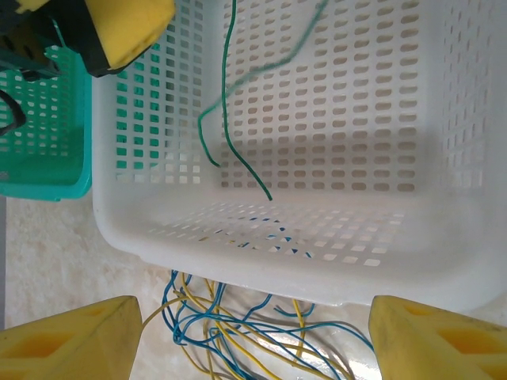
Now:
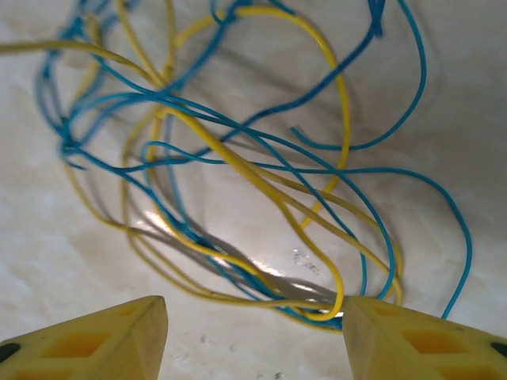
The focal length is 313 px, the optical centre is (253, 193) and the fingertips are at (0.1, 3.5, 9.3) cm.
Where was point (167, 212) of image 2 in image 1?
[228, 361]
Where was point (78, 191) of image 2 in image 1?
[187, 355]
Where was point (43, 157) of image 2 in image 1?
[168, 338]
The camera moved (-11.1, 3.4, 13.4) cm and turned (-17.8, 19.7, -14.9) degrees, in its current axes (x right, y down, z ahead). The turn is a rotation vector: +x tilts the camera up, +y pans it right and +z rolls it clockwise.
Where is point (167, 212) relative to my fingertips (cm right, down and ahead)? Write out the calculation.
Match in image 1: (228, 361)
Lens distortion: small
With the camera's turn undone = (228, 361) rotated by (17.8, -19.7, 14.9) degrees = (90, 236)
Parallax in x = 90 - 167 = -77 px
Pixels from centre = 90 - 253 = -163 px
Depth = (focal length × move right - pixels from centre × move ahead) / parallax = (313 × (-11.1) - (-163) × 13.4) / (-77) = (-3474.3 - (-2184.2)) / (-77) = -1290.1 / (-77) = 16.8 cm
Right of the camera = (x - centre x) × depth / focal length = (167 - 253) × 16.8 / 313 = -4.6 cm
Down from the camera = (y - centre y) × depth / focal length = (212 - 193) × 16.8 / 313 = 1.0 cm
From the fingertips = (right, down, depth) - fingertips = (-4.6, 1.0, 16.8) - (0.1, 3.5, 9.3) = (-4.7, -2.5, 7.5) cm
Is that point where the fingertips would close? no
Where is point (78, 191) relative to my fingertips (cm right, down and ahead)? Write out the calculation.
Match in image 1: (187, 355)
Lens distortion: small
With the camera's turn undone = (187, 355) rotated by (17.8, -19.7, 14.9) degrees = (43, 224)
Parallax in x = 43 - 78 = -35 px
Pixels from centre = 43 - 253 = -210 px
Depth = (focal length × move right - pixels from centre × move ahead) / parallax = (313 × (-11.1) - (-210) × 13.4) / (-35) = (-3474.3 - (-2814)) / (-35) = -660.3 / (-35) = 18.9 cm
Right of the camera = (x - centre x) × depth / focal length = (78 - 253) × 18.9 / 313 = -10.6 cm
Down from the camera = (y - centre y) × depth / focal length = (191 - 193) × 18.9 / 313 = -0.1 cm
From the fingertips = (right, down, depth) - fingertips = (-10.6, -0.1, 18.9) - (0.1, 3.5, 9.3) = (-10.7, -3.6, 9.6) cm
Is that point where the fingertips would close? no
